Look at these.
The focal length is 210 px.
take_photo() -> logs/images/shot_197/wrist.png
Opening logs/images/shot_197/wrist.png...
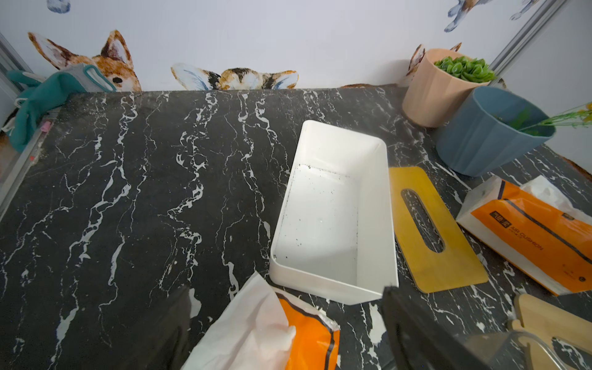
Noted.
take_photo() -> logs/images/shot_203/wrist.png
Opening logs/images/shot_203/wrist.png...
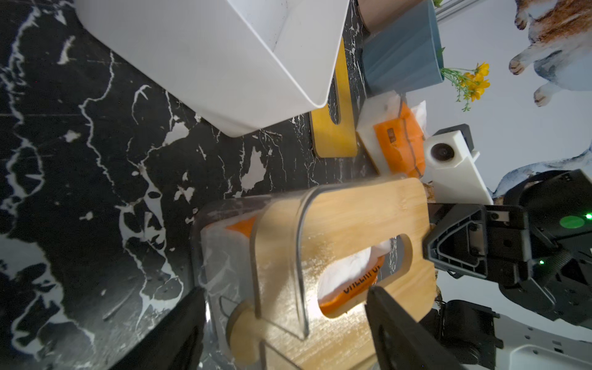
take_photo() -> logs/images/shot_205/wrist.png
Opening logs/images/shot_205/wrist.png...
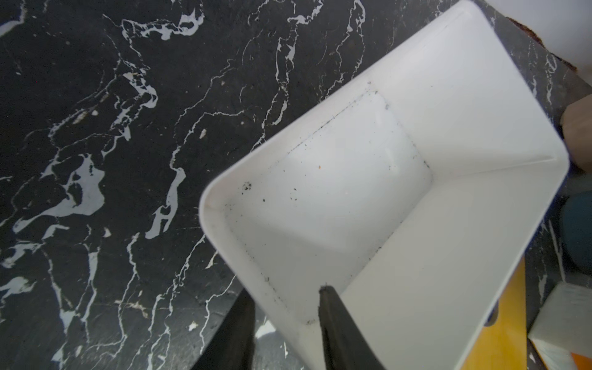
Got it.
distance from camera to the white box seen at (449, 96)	176 mm
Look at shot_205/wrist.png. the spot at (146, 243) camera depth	144 mm
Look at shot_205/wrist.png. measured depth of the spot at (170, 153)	156 mm
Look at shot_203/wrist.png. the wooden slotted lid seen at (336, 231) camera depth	128 mm
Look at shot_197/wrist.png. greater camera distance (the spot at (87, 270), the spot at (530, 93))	the spot at (530, 93)
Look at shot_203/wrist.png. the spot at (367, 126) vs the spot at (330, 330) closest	the spot at (330, 330)
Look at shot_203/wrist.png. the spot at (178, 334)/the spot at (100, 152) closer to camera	the spot at (178, 334)
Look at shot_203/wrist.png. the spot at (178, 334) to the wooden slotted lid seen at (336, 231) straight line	90 mm
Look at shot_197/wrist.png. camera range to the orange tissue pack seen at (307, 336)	193 mm
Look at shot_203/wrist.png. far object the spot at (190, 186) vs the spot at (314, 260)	the spot at (190, 186)
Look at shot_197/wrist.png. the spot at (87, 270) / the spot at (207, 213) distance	147 mm
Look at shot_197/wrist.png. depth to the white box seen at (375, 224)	273 mm
